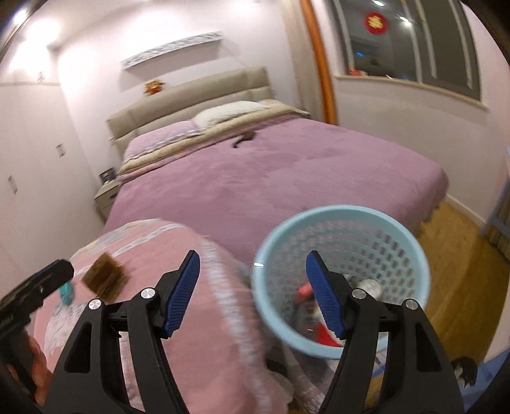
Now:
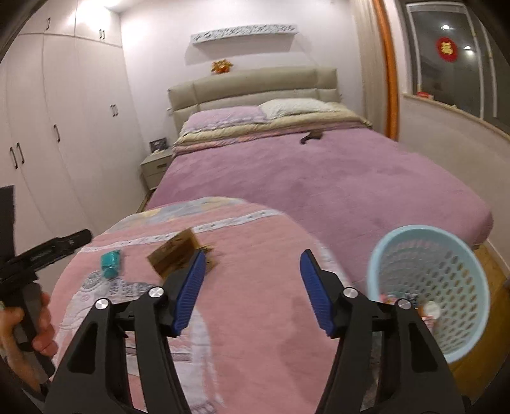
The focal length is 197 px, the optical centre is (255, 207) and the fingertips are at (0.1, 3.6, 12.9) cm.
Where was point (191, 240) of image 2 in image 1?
[109, 261]
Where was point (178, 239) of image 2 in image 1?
[99, 262]
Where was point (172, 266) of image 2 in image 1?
[102, 284]
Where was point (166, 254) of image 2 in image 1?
[94, 276]
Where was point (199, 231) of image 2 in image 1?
[121, 252]
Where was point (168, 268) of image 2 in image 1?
[99, 286]
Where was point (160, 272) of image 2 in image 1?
[95, 291]
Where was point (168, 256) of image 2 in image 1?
[96, 277]
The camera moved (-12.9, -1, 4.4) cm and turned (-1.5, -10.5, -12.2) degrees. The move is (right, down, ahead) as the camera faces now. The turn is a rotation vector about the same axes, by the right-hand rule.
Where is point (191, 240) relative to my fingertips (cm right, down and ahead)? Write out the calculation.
In image 1: (109, 261)
Lens distortion: too large to triangulate
Depth by eye ≈ 27.5 cm
Right of the camera ≈ -9.3 cm
Down from the camera ≈ 4.8 cm
Offset = (right, down, depth) − fingertips = (-9.3, 4.8, 27.5) − (0.1, 3.6, 12.9) = (-9.4, 1.2, 14.6) cm
Between the fingers? no
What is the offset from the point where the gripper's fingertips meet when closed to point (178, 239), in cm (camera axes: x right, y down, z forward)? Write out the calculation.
In image 1: (99, 262)
Lens distortion: too large to triangulate
Depth by eye ≈ 25.9 cm
Right of the camera ≈ -10.8 cm
Down from the camera ≈ 4.6 cm
Offset = (right, down, depth) − fingertips = (-10.8, 4.6, 25.9) − (0.1, 3.6, 12.9) = (-10.9, 1.0, 13.0) cm
Between the fingers? no
